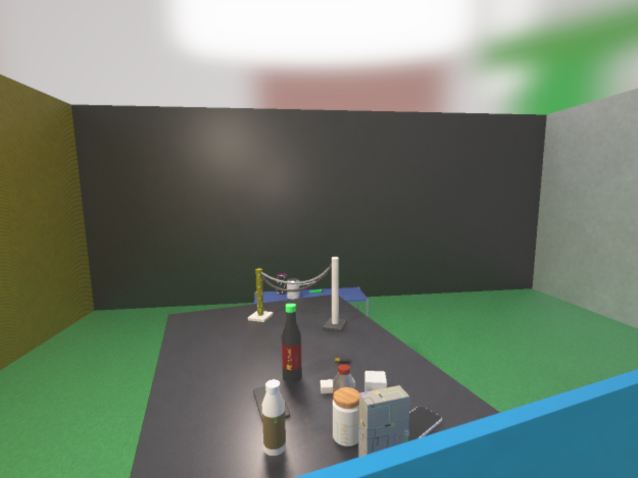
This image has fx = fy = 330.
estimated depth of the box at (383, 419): 624mm
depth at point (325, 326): 1359mm
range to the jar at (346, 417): 718mm
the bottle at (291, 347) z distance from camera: 970mm
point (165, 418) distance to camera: 836mm
